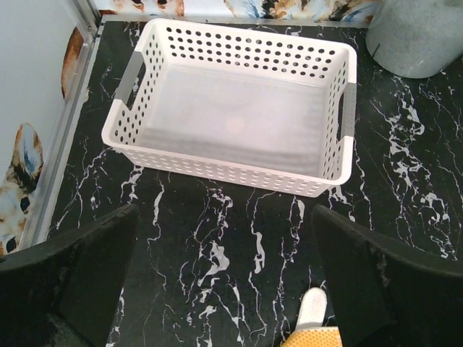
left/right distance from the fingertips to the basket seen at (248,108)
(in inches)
right: 1.3
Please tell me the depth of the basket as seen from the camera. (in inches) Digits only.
17.4
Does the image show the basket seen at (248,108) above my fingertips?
yes
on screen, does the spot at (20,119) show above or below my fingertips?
above
